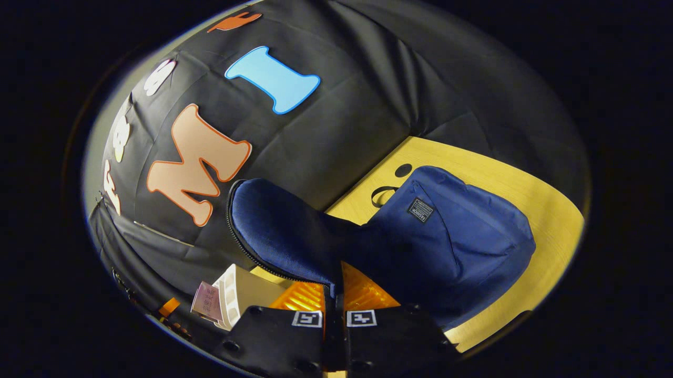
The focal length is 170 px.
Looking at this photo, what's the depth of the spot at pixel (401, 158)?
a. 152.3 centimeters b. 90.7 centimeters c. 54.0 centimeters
c
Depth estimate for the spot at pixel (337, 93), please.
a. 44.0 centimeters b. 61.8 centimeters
a
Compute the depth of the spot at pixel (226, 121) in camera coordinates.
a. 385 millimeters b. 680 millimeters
a
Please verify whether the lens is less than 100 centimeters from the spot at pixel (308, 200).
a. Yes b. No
a
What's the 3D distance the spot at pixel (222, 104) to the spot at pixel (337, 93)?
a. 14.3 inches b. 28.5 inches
a
